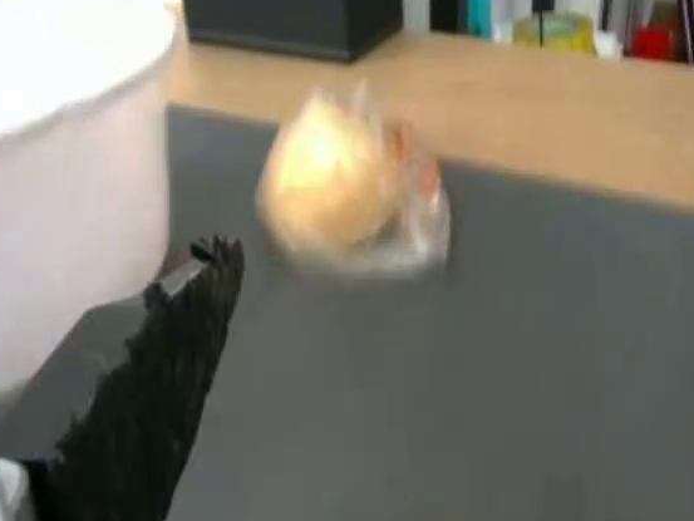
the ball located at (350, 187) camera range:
34.1 cm
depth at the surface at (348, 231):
34.2 cm
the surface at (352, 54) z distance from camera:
61.1 cm
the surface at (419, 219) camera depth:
34.9 cm
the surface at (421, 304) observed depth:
33.1 cm
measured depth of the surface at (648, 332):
29.3 cm
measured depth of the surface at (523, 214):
38.4 cm
